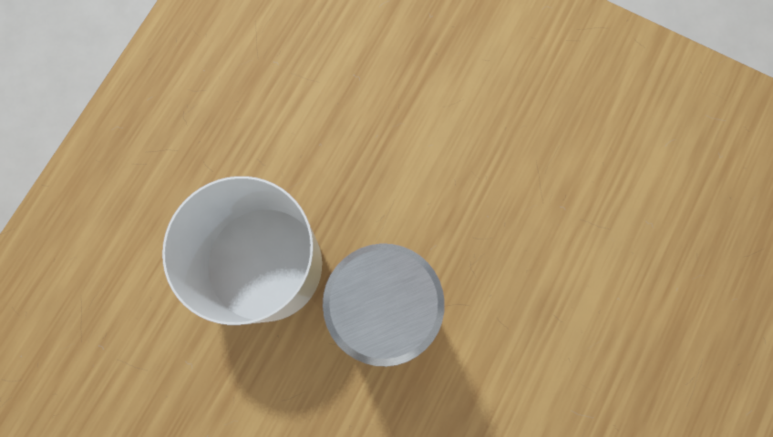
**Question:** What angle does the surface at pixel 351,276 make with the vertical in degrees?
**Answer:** Around 90°

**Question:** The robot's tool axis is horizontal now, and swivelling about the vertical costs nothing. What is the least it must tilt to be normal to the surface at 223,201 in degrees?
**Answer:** Around 2°

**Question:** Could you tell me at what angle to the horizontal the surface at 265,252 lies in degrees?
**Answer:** Around 0°

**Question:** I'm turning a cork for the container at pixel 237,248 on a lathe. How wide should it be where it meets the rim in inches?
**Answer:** Around 3 in

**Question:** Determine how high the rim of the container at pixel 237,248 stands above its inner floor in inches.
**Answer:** Around 3 in

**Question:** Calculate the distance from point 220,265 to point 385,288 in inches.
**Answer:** Around 7 in

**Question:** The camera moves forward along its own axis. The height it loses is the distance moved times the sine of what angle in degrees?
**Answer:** Around 79°

